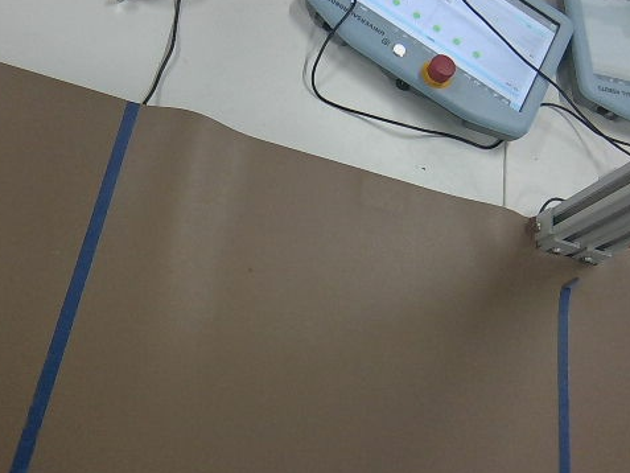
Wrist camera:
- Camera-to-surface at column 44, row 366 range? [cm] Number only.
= 39.4
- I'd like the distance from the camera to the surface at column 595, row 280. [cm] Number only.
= 56.9
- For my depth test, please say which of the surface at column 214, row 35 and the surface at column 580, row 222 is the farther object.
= surface at column 214, row 35
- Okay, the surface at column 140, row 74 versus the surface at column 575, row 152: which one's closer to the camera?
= surface at column 140, row 74
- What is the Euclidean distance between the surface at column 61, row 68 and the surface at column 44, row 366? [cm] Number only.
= 32.4
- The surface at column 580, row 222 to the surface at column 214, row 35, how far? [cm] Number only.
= 41.0
